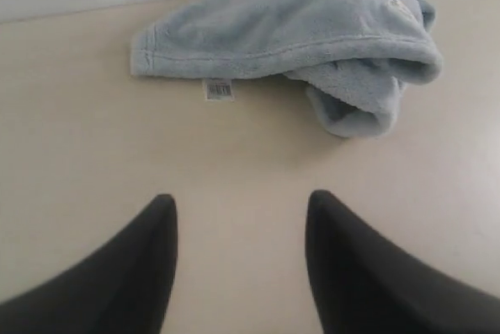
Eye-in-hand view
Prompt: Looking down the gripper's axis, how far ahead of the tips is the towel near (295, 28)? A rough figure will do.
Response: 11 inches

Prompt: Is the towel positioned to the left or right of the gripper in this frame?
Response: Right

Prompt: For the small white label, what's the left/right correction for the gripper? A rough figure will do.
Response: Left: 1 inch

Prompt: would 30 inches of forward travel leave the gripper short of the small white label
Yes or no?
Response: No

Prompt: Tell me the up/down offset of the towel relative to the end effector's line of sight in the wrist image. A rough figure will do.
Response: Up: 1 inch

